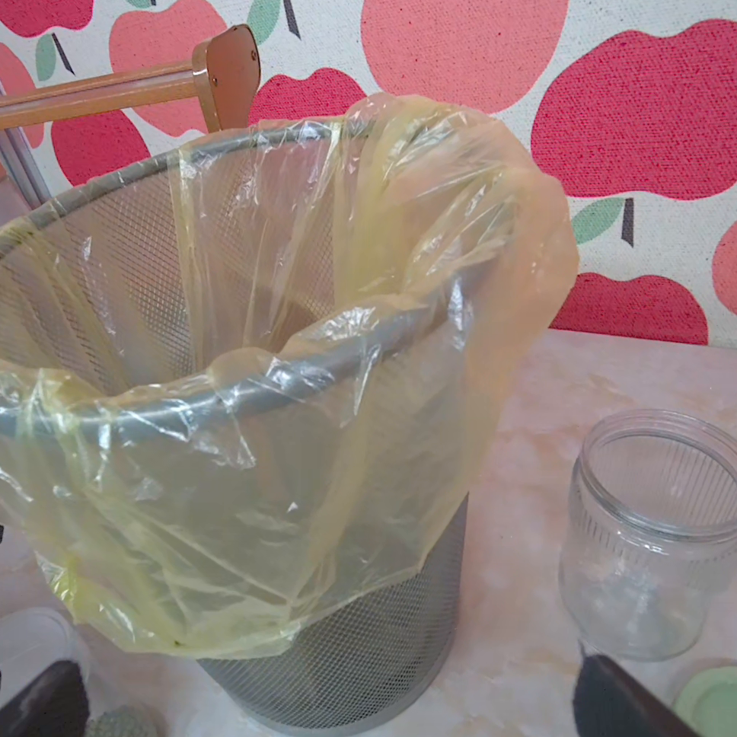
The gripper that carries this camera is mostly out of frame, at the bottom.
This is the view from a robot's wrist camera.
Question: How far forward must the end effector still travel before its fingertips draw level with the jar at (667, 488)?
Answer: 14.1 cm

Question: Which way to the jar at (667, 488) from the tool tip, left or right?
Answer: Right

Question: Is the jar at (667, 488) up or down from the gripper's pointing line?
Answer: Down

